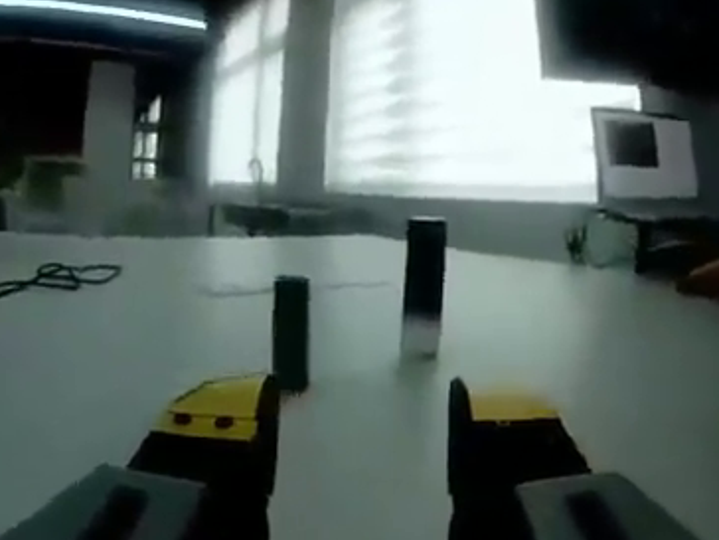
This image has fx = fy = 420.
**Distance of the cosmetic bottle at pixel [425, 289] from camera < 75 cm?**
yes

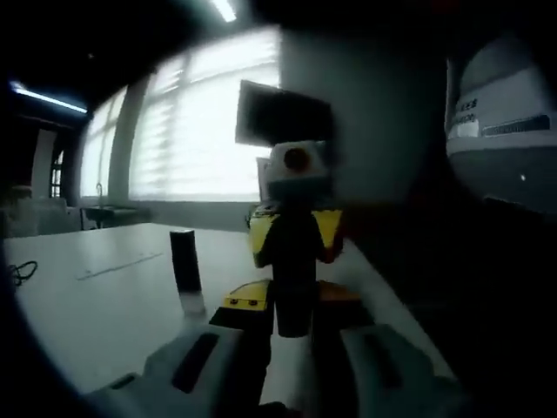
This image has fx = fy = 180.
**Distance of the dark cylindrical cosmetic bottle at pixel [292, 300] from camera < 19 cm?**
yes

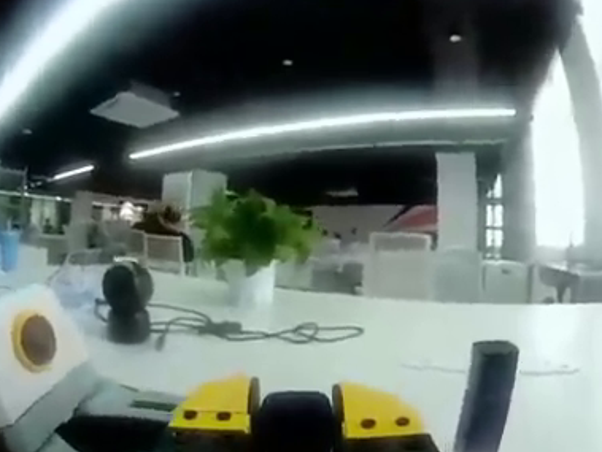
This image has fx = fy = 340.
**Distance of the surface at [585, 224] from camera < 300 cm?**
yes

